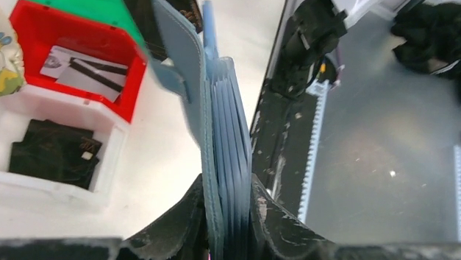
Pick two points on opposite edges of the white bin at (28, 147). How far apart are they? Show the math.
Real span ≈ 15.0 cm
Endpoints: (15, 202), (43, 89)
Span in pixels = √((43 − 15)² + (202 − 89)²) = 116 px
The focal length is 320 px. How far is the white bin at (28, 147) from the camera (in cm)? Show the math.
Distance = focal length × real span ÷ span in pixels = 320 × 15.0 ÷ 116 = 41.4 cm
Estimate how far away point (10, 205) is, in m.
0.40
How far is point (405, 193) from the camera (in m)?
0.62
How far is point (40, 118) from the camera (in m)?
0.44
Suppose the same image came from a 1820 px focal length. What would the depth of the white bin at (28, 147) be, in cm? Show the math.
Distance = focal length × real span ÷ span in pixels = 1820 × 15.0 ÷ 116 = 235.3 cm
